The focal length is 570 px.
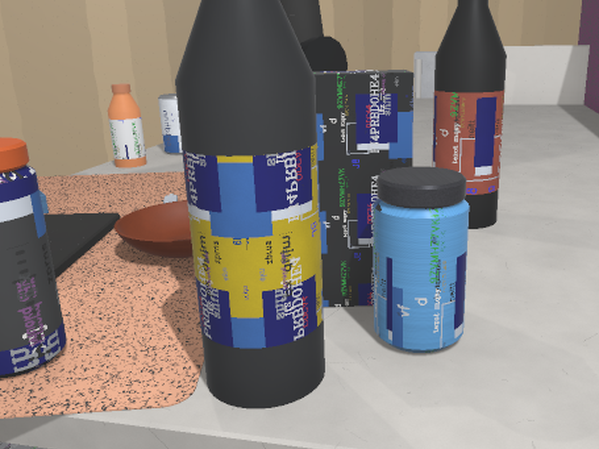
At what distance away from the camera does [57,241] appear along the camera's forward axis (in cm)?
60.3

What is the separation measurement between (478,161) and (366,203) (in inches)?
8.85

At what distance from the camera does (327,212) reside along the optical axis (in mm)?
430

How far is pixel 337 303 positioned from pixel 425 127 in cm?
96.4

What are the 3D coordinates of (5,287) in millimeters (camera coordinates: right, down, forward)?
(-177, 38, 364)

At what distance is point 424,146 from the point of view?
1.09m

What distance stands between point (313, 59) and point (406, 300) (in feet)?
2.23

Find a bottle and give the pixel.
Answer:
(125, 128)

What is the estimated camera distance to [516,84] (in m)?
1.69

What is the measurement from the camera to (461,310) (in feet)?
1.24

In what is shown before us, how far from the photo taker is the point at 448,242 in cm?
35.3

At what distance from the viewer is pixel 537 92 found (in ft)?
5.50

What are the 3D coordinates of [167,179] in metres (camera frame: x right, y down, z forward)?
(-0.202, -0.070, 0.901)

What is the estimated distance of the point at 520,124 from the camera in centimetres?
132.0
